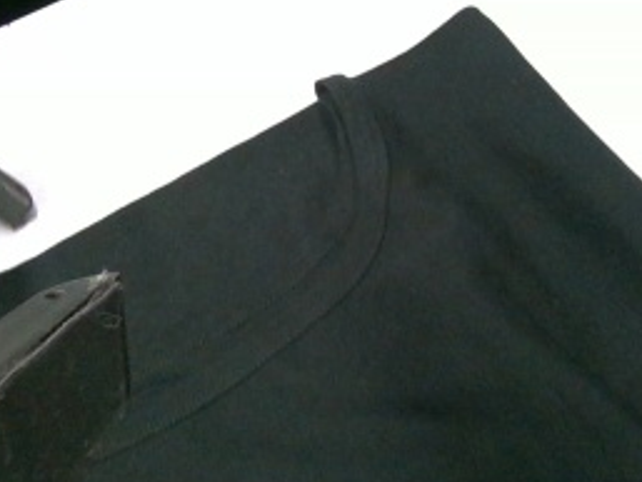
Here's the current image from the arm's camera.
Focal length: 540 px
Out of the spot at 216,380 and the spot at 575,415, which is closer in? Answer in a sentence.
Of the spot at 216,380 and the spot at 575,415, nearest the camera position is the spot at 575,415.
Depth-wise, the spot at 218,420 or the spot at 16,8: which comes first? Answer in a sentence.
Between the spot at 218,420 and the spot at 16,8, the one closer to the camera is the spot at 218,420.
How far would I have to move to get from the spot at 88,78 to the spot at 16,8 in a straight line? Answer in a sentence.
The direct distance between the spot at 88,78 and the spot at 16,8 works out to 12.6 cm.
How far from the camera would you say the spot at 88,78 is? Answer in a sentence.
The spot at 88,78 lies at roughly 34.4 cm from the camera.
